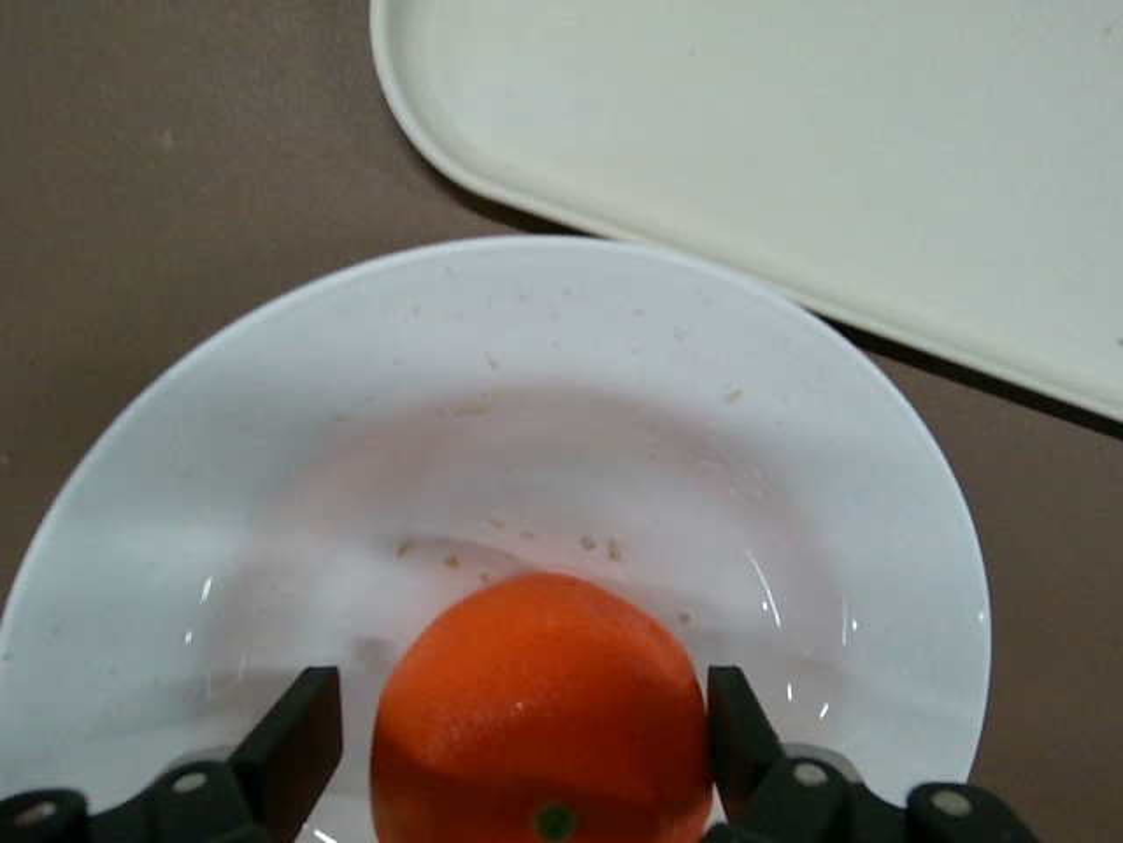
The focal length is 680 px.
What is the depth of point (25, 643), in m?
0.13
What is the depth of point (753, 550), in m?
0.18
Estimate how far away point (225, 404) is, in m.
0.14
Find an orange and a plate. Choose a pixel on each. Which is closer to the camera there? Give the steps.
Orange: pixel (539, 719), depth ≈ 12.4 cm
Plate: pixel (450, 417), depth ≈ 16.0 cm
Depths: 12.4 < 16.0
Closer: orange
